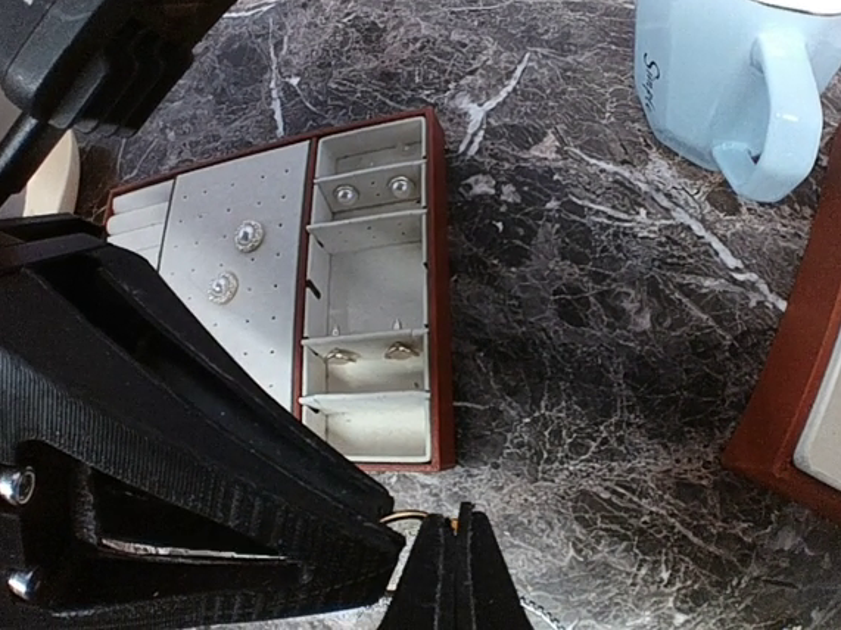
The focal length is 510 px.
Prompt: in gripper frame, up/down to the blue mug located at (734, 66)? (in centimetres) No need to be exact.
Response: 9 cm up

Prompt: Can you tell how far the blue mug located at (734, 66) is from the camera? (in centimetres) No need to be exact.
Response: 13 cm

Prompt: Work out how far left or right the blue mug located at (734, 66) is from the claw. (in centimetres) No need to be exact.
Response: 8 cm right

